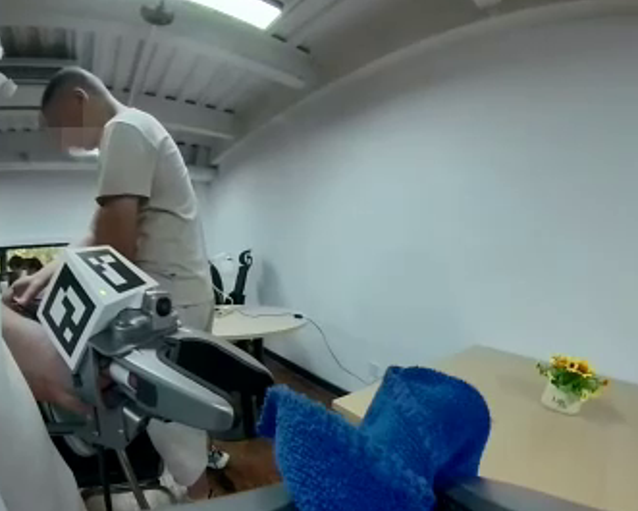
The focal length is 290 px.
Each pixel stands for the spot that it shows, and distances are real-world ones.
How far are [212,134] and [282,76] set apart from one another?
1.739 m

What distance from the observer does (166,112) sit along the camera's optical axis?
11.319ft

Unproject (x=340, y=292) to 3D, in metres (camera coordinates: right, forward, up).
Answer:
(0.149, 2.135, -0.262)

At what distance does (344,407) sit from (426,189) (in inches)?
51.31

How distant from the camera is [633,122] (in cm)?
72.4

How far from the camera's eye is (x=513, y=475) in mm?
326

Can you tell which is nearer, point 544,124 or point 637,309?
point 637,309

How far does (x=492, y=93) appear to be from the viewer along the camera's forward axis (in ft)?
4.117

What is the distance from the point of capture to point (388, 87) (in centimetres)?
184.5

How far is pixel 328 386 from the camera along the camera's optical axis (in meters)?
2.235

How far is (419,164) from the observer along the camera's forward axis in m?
1.604

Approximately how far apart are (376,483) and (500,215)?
141.2cm

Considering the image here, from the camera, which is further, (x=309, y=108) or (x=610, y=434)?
(x=309, y=108)

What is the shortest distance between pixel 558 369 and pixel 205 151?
225.28 inches

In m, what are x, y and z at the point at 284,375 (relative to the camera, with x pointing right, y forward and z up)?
(-0.362, 2.634, -1.094)

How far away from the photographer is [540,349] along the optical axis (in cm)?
96.0

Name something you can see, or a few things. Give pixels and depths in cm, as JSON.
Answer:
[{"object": "cloth", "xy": [376, 508], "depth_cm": 5.8}]

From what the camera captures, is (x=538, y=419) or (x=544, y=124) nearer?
(x=538, y=419)
